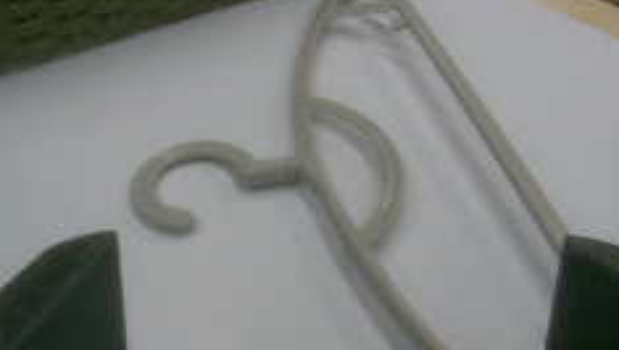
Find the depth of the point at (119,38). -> Estimated at 39.2 cm.
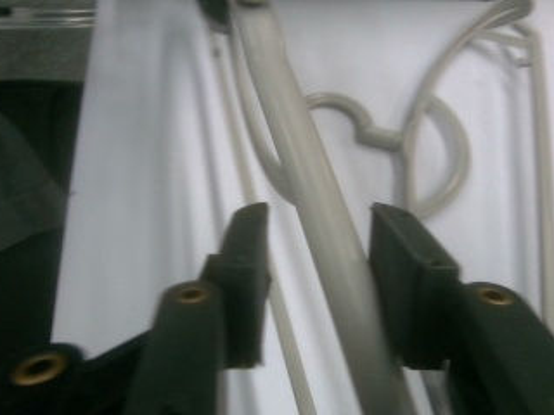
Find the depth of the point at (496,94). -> Estimated at 31.6 cm.
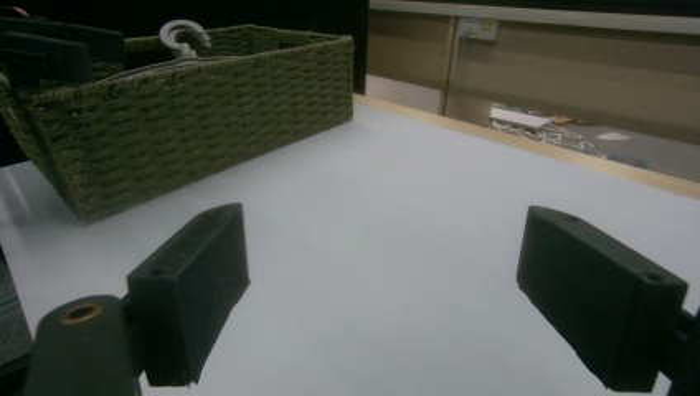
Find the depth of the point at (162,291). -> Estimated at 6.4 cm.
